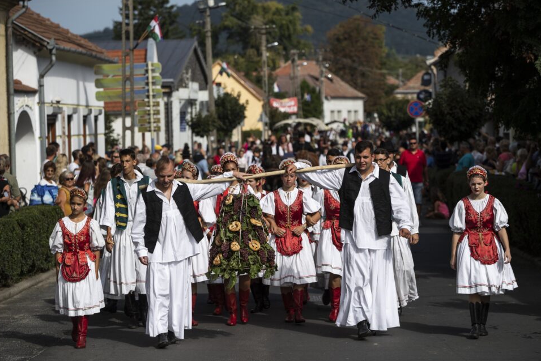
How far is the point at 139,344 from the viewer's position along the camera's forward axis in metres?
9.28

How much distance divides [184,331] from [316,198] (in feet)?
7.44

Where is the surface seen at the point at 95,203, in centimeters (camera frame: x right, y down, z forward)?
(-245, 32, 1285)

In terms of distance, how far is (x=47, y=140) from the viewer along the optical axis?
25675 millimetres

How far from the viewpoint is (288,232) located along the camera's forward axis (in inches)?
409

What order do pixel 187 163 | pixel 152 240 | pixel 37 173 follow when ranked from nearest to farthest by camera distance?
pixel 152 240, pixel 187 163, pixel 37 173

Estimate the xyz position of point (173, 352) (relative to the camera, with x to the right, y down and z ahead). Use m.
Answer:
(-0.94, 1.65, 8.83)

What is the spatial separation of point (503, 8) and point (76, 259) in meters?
6.65

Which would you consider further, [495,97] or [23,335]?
[495,97]

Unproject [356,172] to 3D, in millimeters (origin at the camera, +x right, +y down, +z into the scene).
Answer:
(885, -81, 9433)

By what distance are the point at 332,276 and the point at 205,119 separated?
3257cm

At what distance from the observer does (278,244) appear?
10.5 meters

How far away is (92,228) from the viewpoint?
934 cm

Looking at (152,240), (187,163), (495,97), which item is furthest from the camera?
(495,97)

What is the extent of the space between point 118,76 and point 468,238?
71.1 ft

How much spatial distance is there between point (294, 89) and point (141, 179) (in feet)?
217

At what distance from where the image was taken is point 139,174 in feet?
35.4

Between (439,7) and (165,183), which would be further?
(439,7)

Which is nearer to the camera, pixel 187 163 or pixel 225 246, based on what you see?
pixel 225 246

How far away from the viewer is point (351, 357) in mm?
8346

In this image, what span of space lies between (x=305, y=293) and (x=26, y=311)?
350 cm

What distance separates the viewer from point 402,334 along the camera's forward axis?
9.48 meters

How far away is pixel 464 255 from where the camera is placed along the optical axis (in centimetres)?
931
